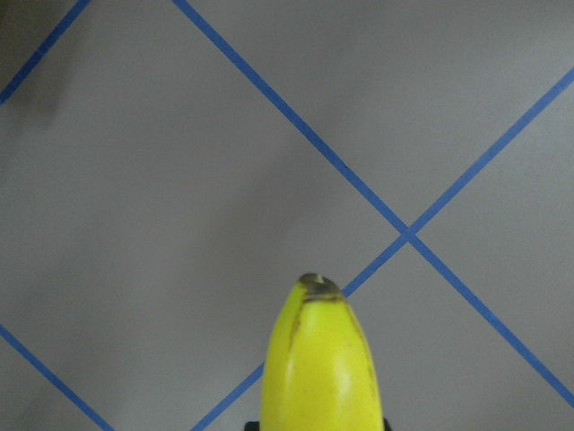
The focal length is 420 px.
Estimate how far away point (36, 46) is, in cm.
42.8
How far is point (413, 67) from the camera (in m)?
0.410
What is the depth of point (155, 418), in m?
0.473
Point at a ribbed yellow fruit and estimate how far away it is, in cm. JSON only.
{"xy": [319, 379], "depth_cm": 13.2}
